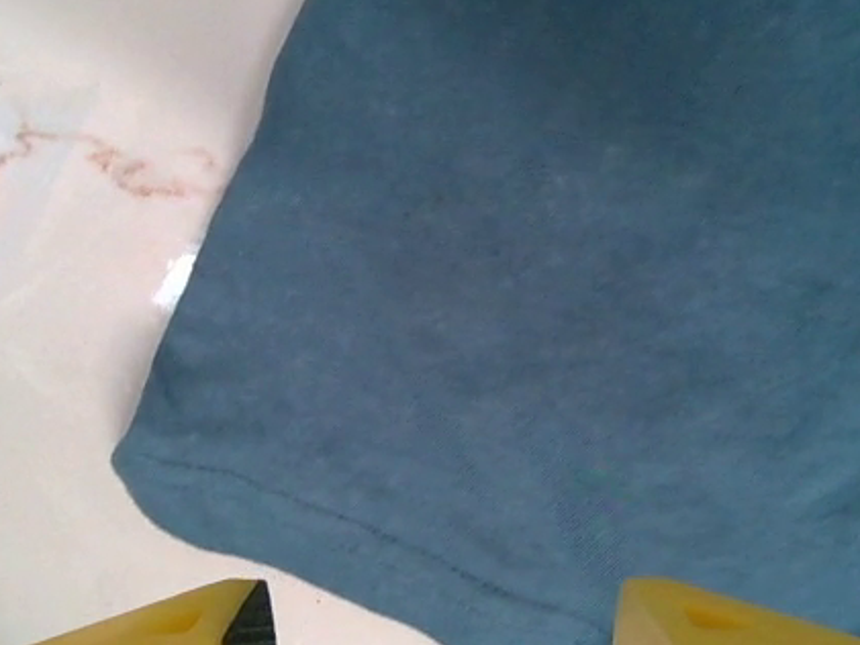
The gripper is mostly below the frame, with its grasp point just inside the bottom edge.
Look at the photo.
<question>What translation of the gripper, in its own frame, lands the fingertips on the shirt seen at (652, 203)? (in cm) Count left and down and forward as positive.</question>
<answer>[-3.7, -3.0, 6.7]</answer>
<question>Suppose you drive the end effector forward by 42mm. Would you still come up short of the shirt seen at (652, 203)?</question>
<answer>Yes</answer>
